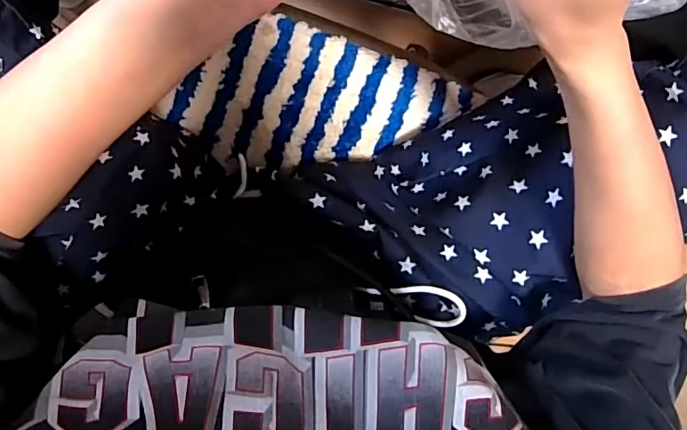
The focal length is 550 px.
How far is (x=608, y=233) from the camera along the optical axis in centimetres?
28.4

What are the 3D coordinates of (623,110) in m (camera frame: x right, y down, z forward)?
(0.129, -0.043, 0.224)

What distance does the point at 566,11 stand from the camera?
0.182 m

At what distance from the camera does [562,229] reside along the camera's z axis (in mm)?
353

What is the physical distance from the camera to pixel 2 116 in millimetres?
205

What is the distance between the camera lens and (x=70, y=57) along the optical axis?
0.191m

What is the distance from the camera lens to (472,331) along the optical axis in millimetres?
430

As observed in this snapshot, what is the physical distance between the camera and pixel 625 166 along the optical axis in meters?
0.247

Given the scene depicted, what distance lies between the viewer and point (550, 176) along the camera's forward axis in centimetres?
36.5

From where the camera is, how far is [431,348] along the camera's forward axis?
265 mm

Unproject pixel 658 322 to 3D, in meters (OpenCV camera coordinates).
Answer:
(0.191, 0.073, 0.291)
